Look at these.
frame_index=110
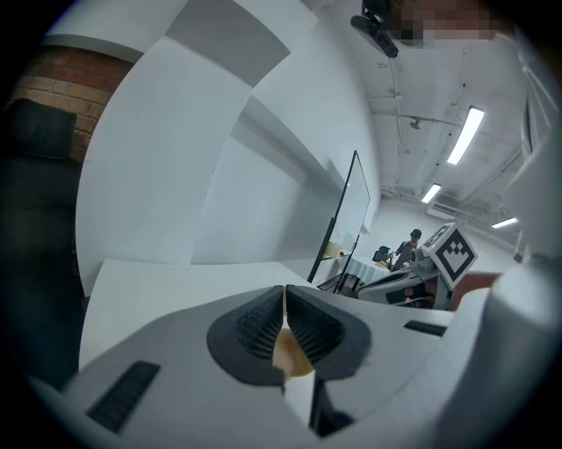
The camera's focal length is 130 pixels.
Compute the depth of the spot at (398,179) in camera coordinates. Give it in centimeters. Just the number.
299.6
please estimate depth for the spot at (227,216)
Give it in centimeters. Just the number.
65.5
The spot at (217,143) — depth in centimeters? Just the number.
37.0
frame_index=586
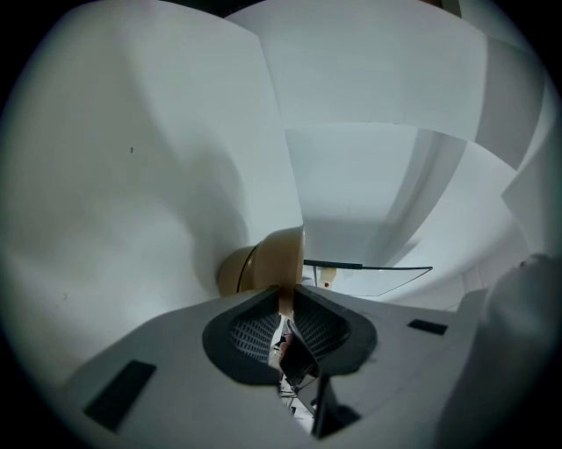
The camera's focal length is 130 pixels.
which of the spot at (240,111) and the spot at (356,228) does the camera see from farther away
spot at (356,228)
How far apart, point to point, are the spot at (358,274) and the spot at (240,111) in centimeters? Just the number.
108.7
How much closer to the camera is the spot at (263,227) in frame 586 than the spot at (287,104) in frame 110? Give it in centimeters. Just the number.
22.6
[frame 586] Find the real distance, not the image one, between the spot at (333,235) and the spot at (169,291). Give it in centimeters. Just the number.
110.4
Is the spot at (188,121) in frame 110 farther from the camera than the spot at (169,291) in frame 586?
yes
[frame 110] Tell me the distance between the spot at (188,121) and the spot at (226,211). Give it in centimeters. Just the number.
43.2
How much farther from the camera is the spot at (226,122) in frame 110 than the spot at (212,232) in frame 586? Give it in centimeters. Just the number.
20.9
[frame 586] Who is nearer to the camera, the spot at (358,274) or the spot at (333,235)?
spot at (358,274)
